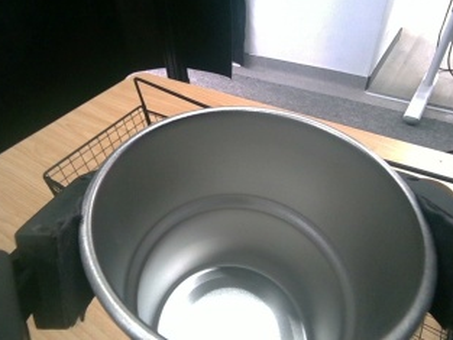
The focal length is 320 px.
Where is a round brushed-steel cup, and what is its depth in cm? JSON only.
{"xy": [256, 235], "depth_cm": 12.3}
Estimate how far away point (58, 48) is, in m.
1.18
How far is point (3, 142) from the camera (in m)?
1.13
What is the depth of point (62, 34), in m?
1.18
